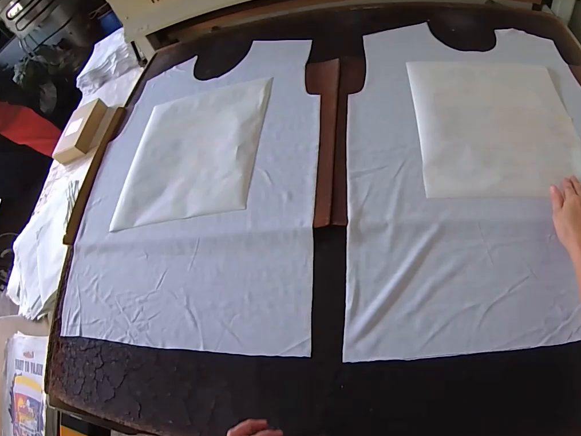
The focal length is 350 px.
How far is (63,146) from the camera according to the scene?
130.5 centimetres

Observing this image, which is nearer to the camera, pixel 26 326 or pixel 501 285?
pixel 501 285

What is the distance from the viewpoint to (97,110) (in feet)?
4.401

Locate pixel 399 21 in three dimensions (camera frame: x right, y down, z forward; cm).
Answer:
(25.0, -50.5, 75.8)

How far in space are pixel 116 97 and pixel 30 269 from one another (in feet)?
2.690

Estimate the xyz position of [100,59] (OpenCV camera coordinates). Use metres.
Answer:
(-1.039, -0.874, 1.558)

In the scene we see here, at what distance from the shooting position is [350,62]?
2.323ft

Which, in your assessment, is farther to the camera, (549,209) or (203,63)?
(203,63)

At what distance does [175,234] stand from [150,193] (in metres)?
0.125

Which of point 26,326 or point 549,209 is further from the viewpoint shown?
point 26,326

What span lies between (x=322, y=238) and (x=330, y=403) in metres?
0.241

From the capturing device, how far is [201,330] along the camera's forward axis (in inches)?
20.30

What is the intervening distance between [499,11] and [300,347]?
964 mm

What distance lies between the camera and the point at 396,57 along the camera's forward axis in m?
0.688

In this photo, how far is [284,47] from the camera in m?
0.807

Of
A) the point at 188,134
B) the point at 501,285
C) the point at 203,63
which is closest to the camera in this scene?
the point at 501,285

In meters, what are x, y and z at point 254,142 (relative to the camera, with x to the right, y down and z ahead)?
(-0.071, -0.145, 0.663)

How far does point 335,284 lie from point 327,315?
1.87 inches

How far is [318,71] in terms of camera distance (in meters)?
0.717

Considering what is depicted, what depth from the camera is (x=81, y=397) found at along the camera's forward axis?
520 mm

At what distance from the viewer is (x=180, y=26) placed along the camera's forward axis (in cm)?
105.6

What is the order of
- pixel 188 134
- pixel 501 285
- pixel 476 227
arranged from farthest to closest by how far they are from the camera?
pixel 188 134, pixel 476 227, pixel 501 285

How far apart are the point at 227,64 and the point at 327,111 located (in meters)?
0.357
